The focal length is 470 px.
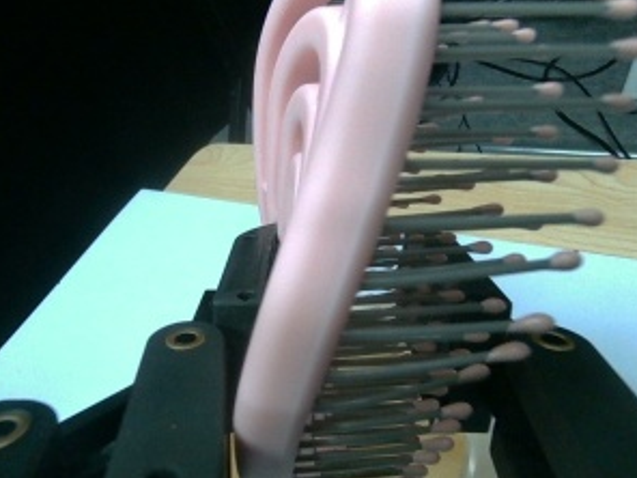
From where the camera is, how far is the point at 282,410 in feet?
0.201

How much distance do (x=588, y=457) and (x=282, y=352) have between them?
37 millimetres

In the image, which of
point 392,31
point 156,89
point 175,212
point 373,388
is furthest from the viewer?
point 156,89

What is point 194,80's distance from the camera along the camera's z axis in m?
1.222

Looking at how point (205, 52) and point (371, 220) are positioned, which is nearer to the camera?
point (371, 220)

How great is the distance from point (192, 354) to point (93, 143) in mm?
1084

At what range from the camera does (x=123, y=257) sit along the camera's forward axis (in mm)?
407

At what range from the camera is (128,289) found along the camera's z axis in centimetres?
37.7

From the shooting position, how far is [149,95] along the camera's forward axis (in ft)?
3.651

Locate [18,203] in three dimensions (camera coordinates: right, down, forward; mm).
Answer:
(-602, -71, 900)

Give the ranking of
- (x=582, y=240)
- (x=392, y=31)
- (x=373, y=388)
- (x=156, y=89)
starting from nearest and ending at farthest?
(x=392, y=31), (x=373, y=388), (x=582, y=240), (x=156, y=89)

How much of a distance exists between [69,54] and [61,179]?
259 millimetres

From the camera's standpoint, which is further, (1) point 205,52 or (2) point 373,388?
(1) point 205,52

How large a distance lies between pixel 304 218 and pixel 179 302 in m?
0.312

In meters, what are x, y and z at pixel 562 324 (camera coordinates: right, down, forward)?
(0.120, 0.042, 0.237)

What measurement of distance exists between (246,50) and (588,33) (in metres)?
1.012

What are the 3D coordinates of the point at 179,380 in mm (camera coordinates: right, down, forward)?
(-19, 20, 64)

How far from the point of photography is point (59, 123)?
94.3 cm

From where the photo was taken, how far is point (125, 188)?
110.4 centimetres

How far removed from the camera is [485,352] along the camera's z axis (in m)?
0.072

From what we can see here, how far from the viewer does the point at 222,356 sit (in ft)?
0.231

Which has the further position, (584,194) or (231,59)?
(231,59)

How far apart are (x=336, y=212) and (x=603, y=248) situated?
0.276 metres
